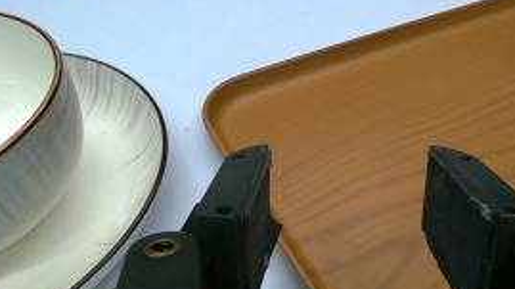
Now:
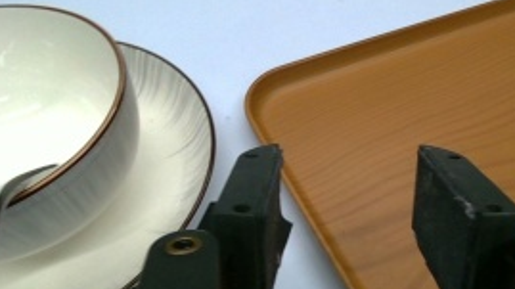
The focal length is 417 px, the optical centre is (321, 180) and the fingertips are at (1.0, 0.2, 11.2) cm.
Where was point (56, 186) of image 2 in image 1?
out of view
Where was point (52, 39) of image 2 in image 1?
out of view
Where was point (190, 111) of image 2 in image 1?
[143, 120]
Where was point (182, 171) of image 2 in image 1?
[133, 181]
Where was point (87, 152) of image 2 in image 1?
[11, 146]
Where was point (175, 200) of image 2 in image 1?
[124, 210]
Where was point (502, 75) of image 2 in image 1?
[467, 77]
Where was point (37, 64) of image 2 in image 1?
out of view
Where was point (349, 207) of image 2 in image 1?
[313, 210]
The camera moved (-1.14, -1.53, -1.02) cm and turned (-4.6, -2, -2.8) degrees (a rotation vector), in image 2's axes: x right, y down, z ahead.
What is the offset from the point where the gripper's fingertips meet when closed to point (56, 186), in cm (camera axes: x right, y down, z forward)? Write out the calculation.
In image 1: out of view, so can't triangulate
Depth: about 13.4 cm
Right of the camera = (x - centre x) * depth / focal length = (56 - 321) * 13.4 / 417 = -8.5 cm
Down from the camera = (y - centre y) * depth / focal length = (186 - 180) * 13.4 / 417 = 0.2 cm
From the fingertips = (right, down, depth) - fingertips = (-8.5, 0.2, 13.4) - (1.0, 0.2, 11.2) = (-9.5, 0.0, 2.2) cm
Between the fingers? no
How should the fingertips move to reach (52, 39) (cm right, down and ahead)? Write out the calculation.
In image 1: out of view, so can't triangulate
Depth: about 18.5 cm
Right of the camera: about -12.1 cm
Down from the camera: about -6.3 cm
From the fingertips = (right, down, depth) - fingertips = (-12.1, -6.3, 18.5) - (1.0, 0.2, 11.2) = (-13.1, -6.5, 7.3) cm
Between the fingers? no
